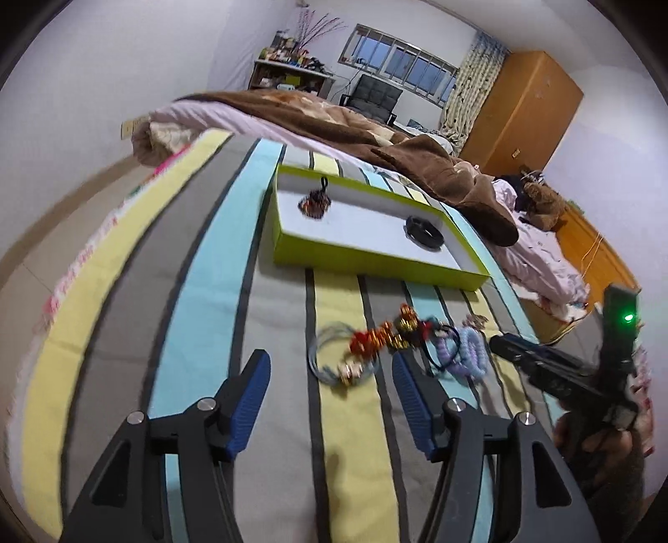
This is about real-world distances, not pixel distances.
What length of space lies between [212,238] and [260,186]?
121 millimetres

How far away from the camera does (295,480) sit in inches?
4.38

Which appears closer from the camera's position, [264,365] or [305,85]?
[264,365]

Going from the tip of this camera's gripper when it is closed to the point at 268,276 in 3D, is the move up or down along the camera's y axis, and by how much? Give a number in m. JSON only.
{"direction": "up", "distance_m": 0.044}

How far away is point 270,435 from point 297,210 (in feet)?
0.77

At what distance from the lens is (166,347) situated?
134mm

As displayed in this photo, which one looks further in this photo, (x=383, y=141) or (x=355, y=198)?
(x=383, y=141)

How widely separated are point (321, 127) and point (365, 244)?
626mm

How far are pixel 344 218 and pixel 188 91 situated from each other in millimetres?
1725

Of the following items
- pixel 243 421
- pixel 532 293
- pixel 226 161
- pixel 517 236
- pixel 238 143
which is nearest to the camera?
pixel 243 421

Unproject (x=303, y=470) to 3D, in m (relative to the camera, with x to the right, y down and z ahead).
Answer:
(-0.015, 0.102, 0.117)

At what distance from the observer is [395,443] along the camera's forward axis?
145 millimetres

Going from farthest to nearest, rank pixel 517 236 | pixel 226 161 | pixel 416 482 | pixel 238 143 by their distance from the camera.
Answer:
pixel 517 236
pixel 238 143
pixel 226 161
pixel 416 482

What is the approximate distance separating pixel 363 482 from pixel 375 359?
0.306 ft

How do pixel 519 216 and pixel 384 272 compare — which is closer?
pixel 384 272

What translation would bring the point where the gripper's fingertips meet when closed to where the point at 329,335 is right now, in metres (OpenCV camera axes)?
(0.000, 0.001, 0.058)

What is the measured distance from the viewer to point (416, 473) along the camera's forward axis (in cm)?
13.1

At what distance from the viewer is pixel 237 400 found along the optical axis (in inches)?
2.98

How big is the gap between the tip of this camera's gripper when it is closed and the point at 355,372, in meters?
0.04

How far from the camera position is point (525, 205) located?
1283mm

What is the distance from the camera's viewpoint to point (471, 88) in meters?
1.67

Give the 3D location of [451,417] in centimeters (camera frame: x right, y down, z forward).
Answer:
(3.9, 4.2, 6.8)

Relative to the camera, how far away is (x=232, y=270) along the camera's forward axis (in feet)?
0.64

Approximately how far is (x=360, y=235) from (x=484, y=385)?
21.4 centimetres

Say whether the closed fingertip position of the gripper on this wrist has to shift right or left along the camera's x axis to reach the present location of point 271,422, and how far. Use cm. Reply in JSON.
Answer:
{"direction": "left", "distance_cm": 3.4}

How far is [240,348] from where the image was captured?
156 mm

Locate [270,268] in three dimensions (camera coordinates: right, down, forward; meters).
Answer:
(-0.050, -0.016, 0.211)
